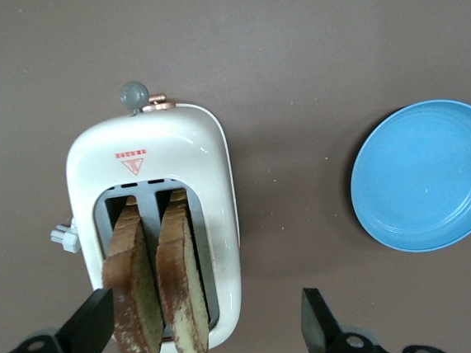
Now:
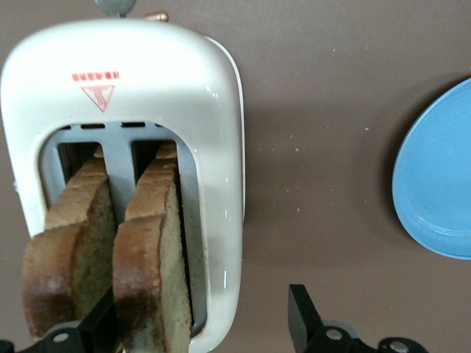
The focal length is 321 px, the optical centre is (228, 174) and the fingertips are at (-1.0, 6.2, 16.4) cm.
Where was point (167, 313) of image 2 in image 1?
[193, 302]
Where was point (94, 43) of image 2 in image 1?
[128, 133]
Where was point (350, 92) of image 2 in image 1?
[309, 132]
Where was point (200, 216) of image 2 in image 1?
[207, 237]
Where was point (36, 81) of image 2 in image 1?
[92, 160]
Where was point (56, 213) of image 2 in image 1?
[114, 245]
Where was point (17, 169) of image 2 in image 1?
[79, 220]
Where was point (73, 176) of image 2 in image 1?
[118, 220]
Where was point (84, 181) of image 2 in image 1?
[127, 223]
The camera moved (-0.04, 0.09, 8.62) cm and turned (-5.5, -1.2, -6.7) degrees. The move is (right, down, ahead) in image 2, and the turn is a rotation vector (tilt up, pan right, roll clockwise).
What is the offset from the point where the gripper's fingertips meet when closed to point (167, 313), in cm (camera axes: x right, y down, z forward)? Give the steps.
Same point in image 1: (193, 302)
Lens distortion: small
With the camera's turn undone = (193, 302) rotated by (5.5, 1.2, 6.7) degrees = (188, 263)
Parallax in y = 263 - 313 = -50 px
Pixels from centre = 263 - 174 = 89 px
Depth = (focal length * move down - pixels from centre * move ahead) / parallax = (321 * 0.09 - 89 * 8.62) / (-50) = (28.89 - 767.18) / (-50) = -738.29 / (-50) = 14.8 cm
Right of the camera = (x - centre x) * depth / focal length = (167 - 228) * 14.8 / 321 = -2.8 cm
Down from the camera = (y - centre y) * depth / focal length = (313 - 174) * 14.8 / 321 = 6.4 cm
Offset = (right, down, depth) - fingertips = (-2.8, 6.4, 14.8) - (-1.0, 6.2, 16.4) = (-1.8, 0.2, -1.6) cm
Between the fingers? yes
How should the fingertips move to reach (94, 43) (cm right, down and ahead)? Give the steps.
Same point in image 1: (128, 133)
Lens distortion: small
With the camera's turn undone = (128, 133) rotated by (5.5, 1.2, 6.7) degrees = (141, 90)
Parallax in x = 141 - 94 = 47 px
Pixels from centre = 141 - 228 = -87 px
Depth = (focal length * move right - pixels from centre * move ahead) / parallax = (321 * (-0.04) - (-87) * 8.62) / 47 = (-12.84 - (-749.94)) / 47 = 737.1 / 47 = 15.7 cm
Right of the camera = (x - centre x) * depth / focal length = (94 - 228) * 15.7 / 321 = -6.6 cm
Down from the camera = (y - centre y) * depth / focal length = (43 - 174) * 15.7 / 321 = -6.4 cm
Offset = (right, down, depth) - fingertips = (-6.6, -6.4, 15.7) - (-1.0, 6.2, 16.4) = (-5.6, -12.6, -0.7) cm
Between the fingers? no
